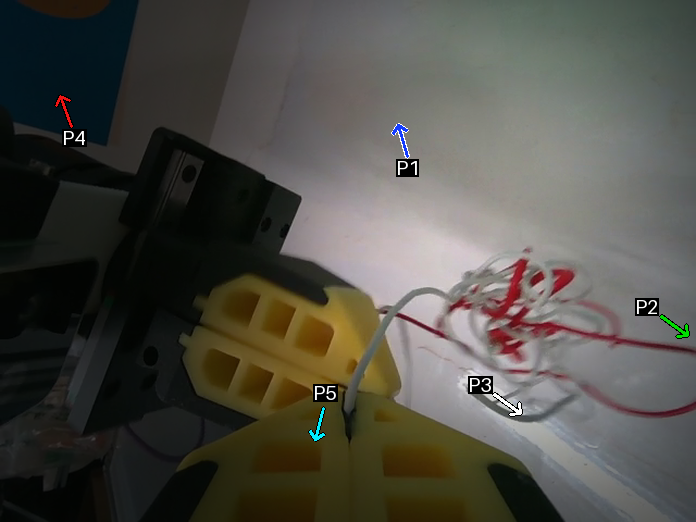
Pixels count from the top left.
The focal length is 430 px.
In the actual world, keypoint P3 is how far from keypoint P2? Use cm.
8.9 centimetres
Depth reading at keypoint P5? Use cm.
7.1 centimetres
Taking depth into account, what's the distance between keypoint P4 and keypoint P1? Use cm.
50.6 centimetres
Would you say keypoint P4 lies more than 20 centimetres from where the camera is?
yes
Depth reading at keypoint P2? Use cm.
18.2 centimetres
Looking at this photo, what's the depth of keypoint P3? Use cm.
23.3 centimetres
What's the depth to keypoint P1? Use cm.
33.9 centimetres
